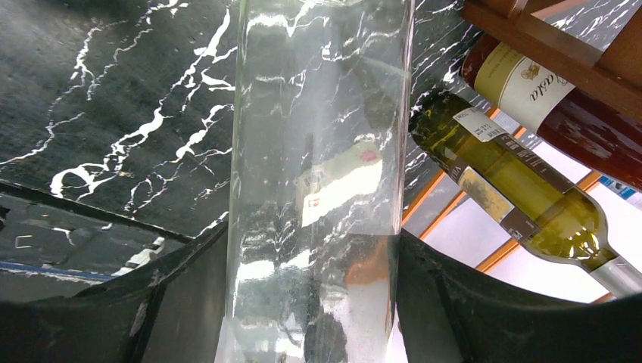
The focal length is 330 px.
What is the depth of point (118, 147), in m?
0.213
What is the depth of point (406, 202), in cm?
55.8
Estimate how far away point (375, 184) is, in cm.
10.9
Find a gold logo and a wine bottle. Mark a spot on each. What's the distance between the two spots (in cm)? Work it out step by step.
Gold logo: at (529, 73), depth ≈ 29.9 cm
Wine bottle: at (546, 213), depth ≈ 29.2 cm
Gap in the image plane ≈ 12.9 cm
Depth gap = 29.9 − 29.2 = 0.7 cm
Distance = √(gap in the image plane² + depth gap²) = √(12.9² + 0.7²) = 12.9 cm
